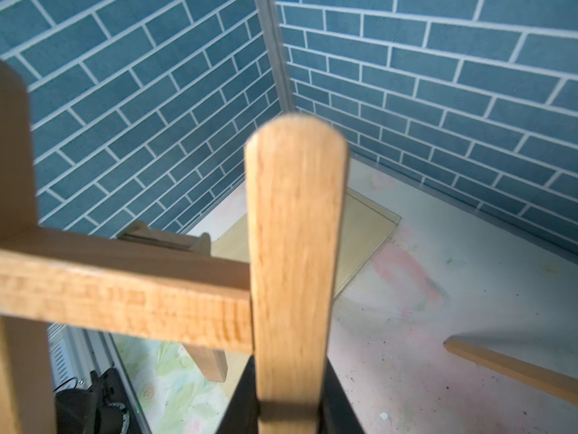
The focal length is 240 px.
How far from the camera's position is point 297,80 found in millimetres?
706

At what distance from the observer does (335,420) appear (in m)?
0.062

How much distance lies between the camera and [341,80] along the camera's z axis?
60.0cm

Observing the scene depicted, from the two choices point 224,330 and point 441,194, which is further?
point 441,194

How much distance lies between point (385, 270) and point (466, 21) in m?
0.398

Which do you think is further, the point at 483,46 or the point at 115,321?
the point at 483,46

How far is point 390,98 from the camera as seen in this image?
54.1 cm

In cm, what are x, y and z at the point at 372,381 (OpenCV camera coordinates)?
(14.1, 25.8, 40.6)

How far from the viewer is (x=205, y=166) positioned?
661mm

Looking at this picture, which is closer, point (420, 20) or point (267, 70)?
point (420, 20)

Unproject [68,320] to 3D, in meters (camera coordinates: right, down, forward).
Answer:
(-0.064, 0.028, 0.068)

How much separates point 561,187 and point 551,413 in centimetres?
32.5

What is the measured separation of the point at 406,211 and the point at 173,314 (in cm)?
58.7

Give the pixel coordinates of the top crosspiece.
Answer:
(120, 297)

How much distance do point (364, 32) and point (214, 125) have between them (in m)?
0.382

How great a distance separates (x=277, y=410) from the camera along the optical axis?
0.226 ft

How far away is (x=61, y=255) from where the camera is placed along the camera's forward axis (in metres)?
0.067

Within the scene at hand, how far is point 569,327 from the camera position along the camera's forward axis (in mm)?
396
